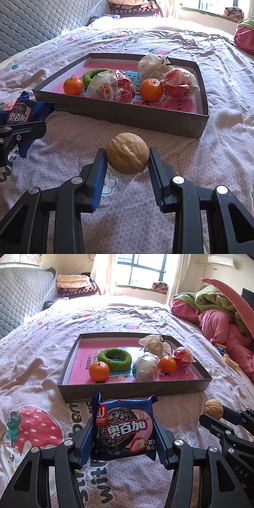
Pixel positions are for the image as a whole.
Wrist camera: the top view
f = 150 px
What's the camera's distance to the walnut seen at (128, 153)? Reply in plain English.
The walnut seen at (128, 153) sits about 3.9 in away.
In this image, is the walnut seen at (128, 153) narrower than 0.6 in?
no
